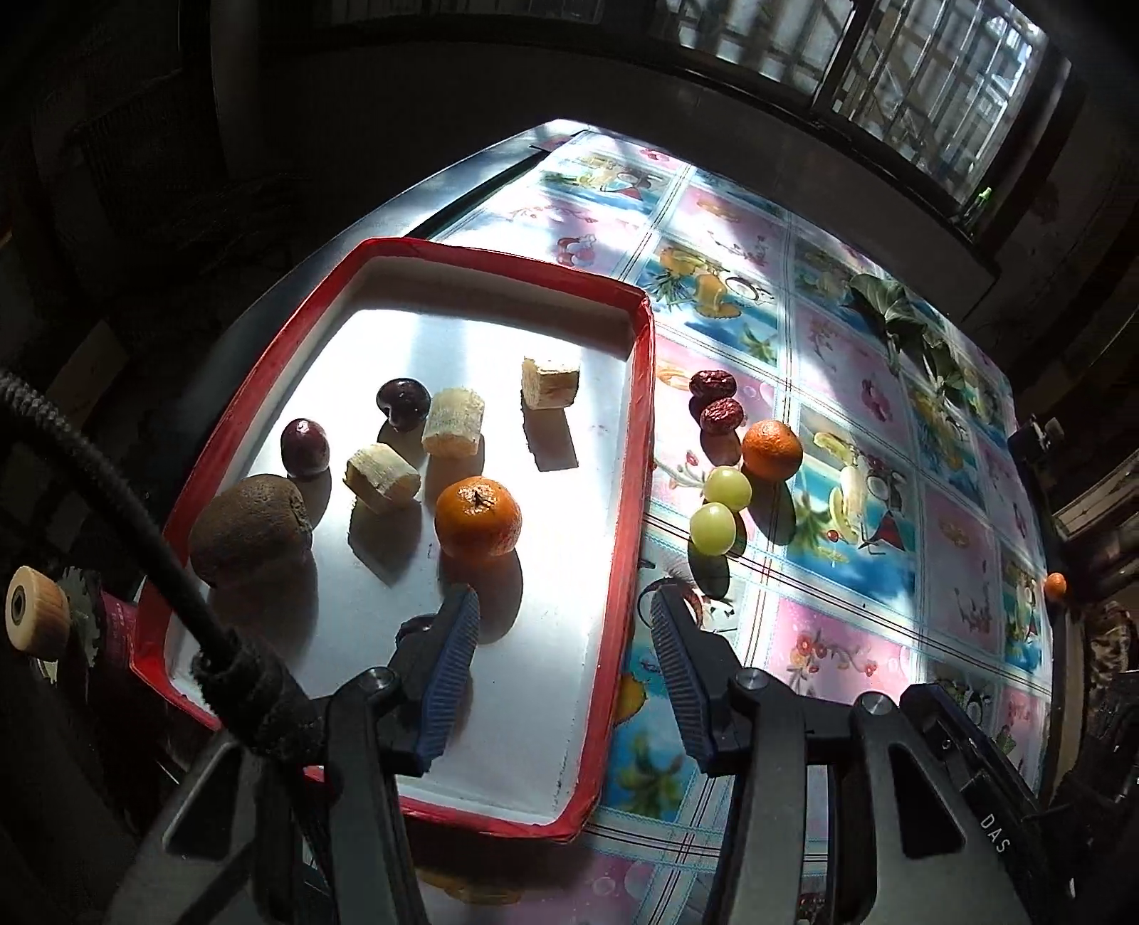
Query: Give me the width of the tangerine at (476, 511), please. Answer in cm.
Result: roughly 3.5 centimeters
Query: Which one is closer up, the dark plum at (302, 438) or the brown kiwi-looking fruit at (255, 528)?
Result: the brown kiwi-looking fruit
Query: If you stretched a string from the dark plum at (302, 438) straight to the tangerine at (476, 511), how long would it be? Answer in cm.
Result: roughly 9.3 centimeters
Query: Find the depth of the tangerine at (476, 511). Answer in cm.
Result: roughly 16.8 centimeters
